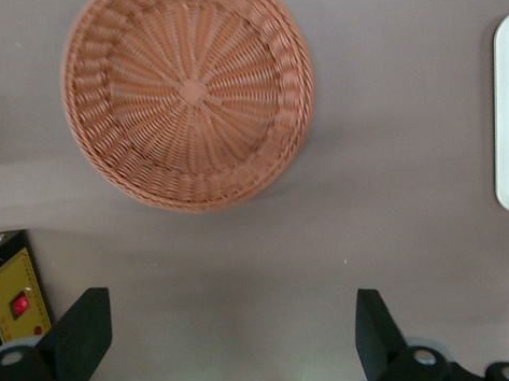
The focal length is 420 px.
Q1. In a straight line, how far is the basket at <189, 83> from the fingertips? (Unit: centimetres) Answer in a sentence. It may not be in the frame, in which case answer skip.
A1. I estimate 40.2 centimetres.

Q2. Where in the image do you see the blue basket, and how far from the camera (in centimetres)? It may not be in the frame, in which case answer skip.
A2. skip

